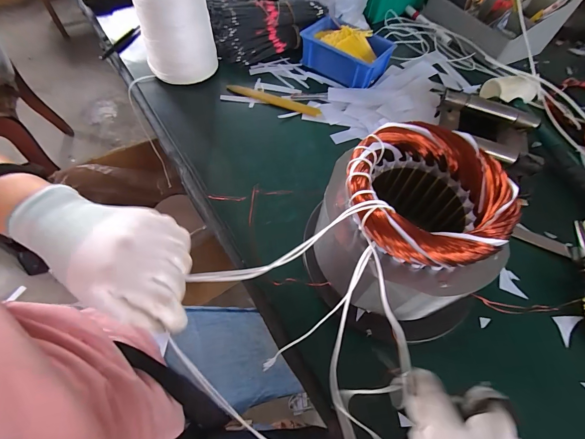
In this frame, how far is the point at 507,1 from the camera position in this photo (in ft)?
1.825

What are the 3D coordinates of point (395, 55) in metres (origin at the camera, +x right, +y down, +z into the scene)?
(0.211, -0.334, 0.607)

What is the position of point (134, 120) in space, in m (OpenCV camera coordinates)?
(-0.843, -0.524, 1.582)

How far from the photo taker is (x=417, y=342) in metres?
0.297

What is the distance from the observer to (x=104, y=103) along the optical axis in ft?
5.210

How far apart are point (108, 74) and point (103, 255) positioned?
75.83 inches

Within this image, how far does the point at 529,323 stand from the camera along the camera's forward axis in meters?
0.323

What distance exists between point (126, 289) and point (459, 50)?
0.742 metres

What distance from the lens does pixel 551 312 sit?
1.080ft

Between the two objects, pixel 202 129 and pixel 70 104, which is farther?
pixel 70 104

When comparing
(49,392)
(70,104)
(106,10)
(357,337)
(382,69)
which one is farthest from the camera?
(70,104)

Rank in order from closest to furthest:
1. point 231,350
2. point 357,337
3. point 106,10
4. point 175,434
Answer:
point 357,337
point 175,434
point 231,350
point 106,10

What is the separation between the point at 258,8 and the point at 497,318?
609 millimetres

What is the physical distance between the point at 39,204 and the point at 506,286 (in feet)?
1.595

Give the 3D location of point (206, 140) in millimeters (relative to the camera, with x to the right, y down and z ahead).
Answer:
(-132, -120, 452)

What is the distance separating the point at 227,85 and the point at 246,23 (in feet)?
0.428

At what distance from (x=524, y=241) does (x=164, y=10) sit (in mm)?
574

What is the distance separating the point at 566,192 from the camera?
41.7cm

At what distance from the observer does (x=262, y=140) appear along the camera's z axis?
0.449 meters

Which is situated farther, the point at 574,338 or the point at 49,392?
the point at 574,338

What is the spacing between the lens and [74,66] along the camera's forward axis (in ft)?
5.807

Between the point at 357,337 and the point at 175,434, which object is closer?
the point at 357,337

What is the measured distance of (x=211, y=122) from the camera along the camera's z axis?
47.4 cm
